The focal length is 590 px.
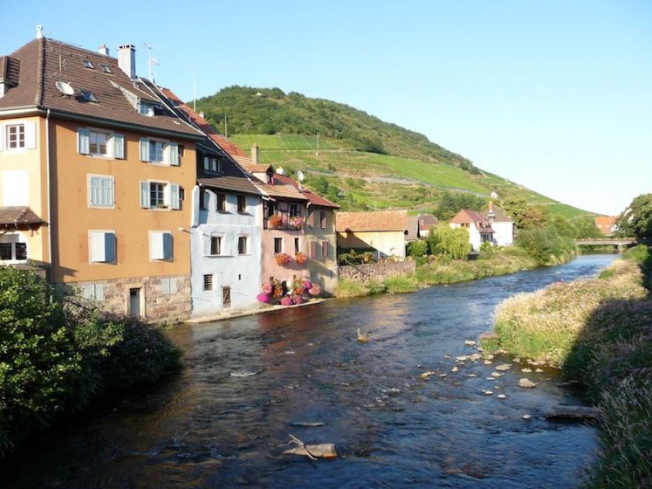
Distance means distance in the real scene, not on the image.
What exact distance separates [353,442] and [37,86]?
21.6m

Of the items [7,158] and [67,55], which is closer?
[7,158]

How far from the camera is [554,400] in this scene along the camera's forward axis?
50.5ft

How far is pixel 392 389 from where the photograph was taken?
671 inches

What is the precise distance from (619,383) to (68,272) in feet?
70.8

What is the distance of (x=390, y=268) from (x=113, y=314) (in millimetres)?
33299

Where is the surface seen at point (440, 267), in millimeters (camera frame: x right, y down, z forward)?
(10706, 2166, 54992)

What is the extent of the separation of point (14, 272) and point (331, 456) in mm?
8634

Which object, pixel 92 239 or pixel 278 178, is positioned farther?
pixel 278 178

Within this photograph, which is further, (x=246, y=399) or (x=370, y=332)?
(x=370, y=332)

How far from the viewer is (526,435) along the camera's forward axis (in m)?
13.0

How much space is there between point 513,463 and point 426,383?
6245mm

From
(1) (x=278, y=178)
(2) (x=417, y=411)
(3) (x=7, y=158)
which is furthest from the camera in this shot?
(1) (x=278, y=178)

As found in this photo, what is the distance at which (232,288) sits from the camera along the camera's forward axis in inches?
1336

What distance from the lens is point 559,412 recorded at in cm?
1394

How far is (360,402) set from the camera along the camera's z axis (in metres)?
15.9

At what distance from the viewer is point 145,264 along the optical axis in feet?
94.6

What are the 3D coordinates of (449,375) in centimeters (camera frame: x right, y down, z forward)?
(393, 414, 1864)

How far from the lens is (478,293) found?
43.0m

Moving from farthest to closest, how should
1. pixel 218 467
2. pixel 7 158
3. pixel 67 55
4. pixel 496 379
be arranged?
1. pixel 67 55
2. pixel 7 158
3. pixel 496 379
4. pixel 218 467

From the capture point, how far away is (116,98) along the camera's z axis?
29.4 m

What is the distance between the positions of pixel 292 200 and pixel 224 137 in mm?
7043

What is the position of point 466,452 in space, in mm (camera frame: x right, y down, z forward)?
(2895, 4288, 12099)
